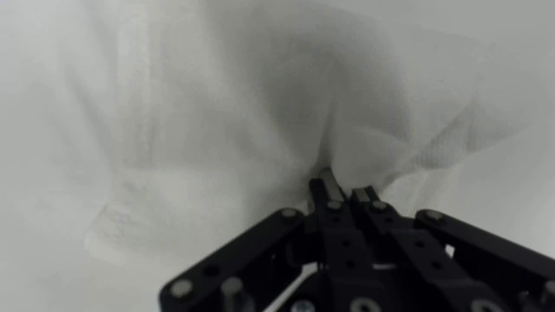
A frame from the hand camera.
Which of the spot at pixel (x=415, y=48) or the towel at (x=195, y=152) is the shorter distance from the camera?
The spot at pixel (x=415, y=48).

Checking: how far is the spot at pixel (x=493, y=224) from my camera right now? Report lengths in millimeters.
187 mm.

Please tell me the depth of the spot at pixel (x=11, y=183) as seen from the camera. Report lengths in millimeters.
201 mm.

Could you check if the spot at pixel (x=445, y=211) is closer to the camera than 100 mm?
Nope.

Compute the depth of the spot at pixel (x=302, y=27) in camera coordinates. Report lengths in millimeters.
144 mm.

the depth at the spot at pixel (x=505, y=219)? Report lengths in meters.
0.185 m.

